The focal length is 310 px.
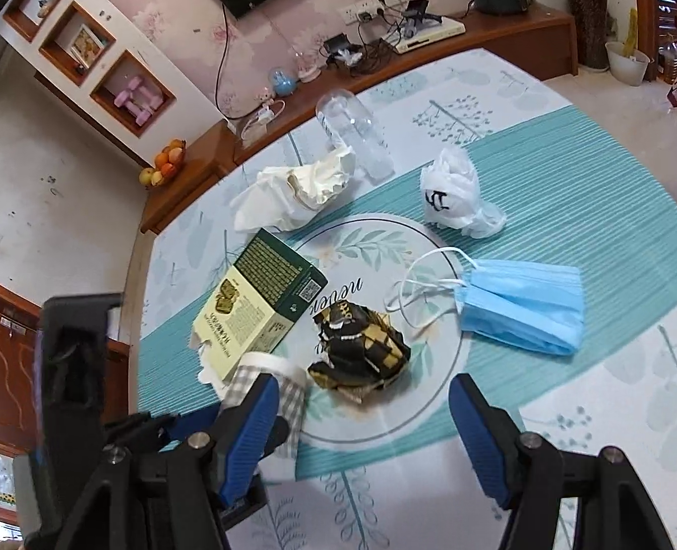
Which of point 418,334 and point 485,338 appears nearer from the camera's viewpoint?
point 485,338

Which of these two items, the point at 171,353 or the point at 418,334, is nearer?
the point at 418,334

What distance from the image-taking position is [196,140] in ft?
4.182

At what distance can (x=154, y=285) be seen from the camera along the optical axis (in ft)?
1.444

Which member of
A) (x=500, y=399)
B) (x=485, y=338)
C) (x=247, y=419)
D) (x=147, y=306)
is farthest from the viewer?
(x=147, y=306)

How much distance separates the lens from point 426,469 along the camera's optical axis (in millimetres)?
164

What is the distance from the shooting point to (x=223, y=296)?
11.16 inches

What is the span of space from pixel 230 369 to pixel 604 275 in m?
0.300

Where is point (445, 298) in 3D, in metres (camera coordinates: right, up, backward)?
(0.077, -0.016, -0.212)

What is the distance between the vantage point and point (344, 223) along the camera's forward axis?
0.954ft

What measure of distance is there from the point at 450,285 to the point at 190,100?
4.764ft

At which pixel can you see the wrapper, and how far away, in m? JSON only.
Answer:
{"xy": [358, 353], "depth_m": 0.171}

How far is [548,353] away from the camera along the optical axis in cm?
15.8

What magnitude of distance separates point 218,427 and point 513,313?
157 mm

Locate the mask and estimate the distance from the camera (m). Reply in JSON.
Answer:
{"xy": [524, 308], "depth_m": 0.154}

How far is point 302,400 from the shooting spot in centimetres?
21.8

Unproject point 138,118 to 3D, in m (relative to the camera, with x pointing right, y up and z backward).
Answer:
(-0.982, 0.773, -1.124)

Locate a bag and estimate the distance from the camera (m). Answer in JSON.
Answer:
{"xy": [456, 197], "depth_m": 0.190}

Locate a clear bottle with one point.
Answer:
[353,136]

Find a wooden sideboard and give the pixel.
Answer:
[514, 31]

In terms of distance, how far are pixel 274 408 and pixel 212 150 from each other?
3.933 feet

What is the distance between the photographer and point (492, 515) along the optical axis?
0.129 metres
